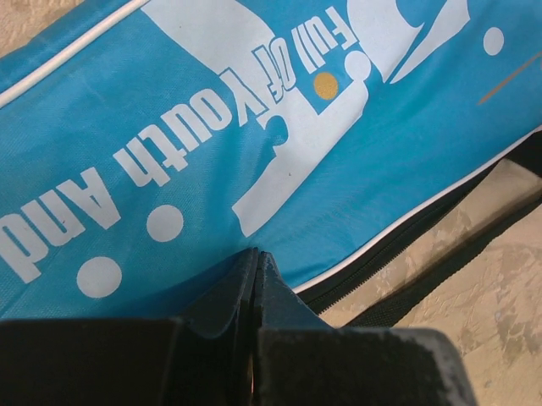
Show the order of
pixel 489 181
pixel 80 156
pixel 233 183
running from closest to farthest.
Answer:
1. pixel 80 156
2. pixel 233 183
3. pixel 489 181

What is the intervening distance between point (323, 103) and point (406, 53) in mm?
59

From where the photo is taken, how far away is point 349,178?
16.3 cm

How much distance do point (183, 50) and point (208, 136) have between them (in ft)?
0.11

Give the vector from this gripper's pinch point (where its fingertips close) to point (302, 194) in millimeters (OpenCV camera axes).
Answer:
(20, -29, 5)

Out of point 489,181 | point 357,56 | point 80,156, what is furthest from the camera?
point 489,181

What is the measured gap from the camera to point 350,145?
0.529ft

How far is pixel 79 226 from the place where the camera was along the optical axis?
0.371 feet

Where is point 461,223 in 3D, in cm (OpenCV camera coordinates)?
(13.0, 1.3, 23.1)

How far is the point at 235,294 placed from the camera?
94 mm

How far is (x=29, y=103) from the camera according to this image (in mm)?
106

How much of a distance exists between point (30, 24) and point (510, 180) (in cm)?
30.6

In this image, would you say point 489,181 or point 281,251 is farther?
point 489,181

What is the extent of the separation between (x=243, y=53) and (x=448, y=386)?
0.435 ft

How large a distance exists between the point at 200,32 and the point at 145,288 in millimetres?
100

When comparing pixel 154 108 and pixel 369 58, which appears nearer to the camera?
pixel 154 108

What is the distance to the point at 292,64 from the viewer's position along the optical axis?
143mm

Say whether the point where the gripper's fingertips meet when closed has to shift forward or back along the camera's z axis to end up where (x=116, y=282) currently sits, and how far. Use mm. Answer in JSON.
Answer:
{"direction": "back", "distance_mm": 28}

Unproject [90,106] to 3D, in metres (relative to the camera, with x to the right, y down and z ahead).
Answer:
(-0.064, -0.034, 0.113)

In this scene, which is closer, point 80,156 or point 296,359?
point 296,359

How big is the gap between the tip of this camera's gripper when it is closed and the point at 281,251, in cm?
1.2

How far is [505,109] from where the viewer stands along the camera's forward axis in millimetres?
203

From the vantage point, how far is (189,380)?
0.04m

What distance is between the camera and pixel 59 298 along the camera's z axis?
112mm

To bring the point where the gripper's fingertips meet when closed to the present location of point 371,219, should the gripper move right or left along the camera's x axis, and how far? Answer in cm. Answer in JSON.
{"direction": "right", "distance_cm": 5.8}

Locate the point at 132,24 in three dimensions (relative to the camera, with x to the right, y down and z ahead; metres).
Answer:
(-0.052, -0.065, 0.117)
